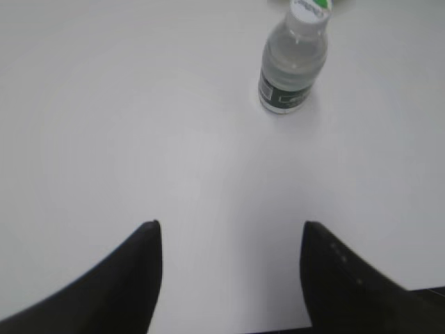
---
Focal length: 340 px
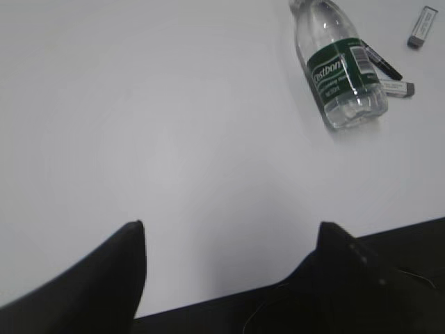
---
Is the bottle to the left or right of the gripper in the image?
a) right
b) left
a
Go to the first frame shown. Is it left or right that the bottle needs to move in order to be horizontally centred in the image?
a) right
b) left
b
